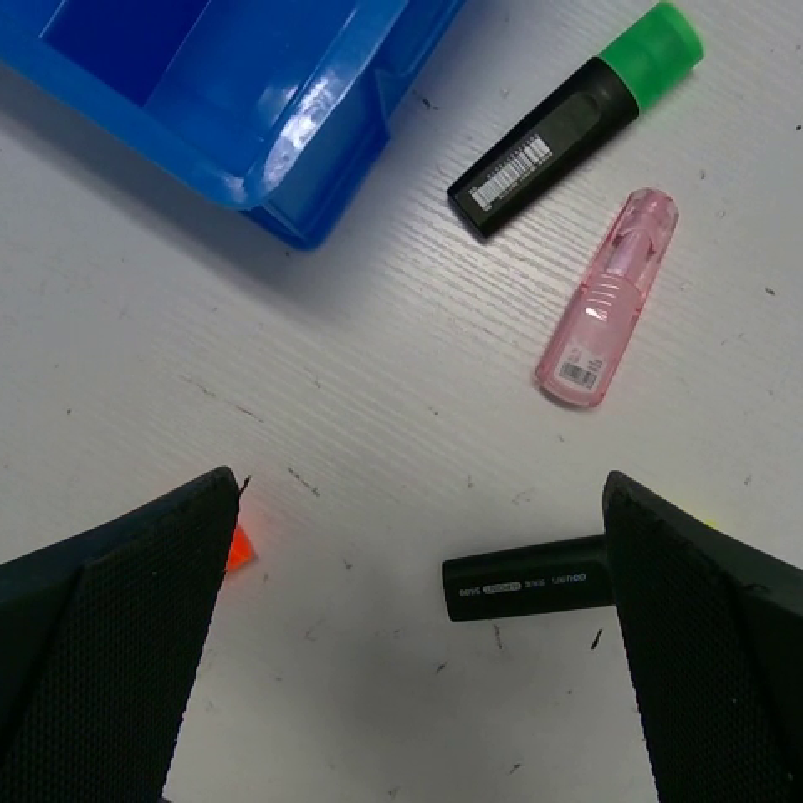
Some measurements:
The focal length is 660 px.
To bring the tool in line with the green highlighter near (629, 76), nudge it right.
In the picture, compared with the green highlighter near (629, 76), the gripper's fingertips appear lower.
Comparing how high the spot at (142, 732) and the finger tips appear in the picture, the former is lower.
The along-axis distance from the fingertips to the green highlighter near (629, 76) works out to 15.9 centimetres.
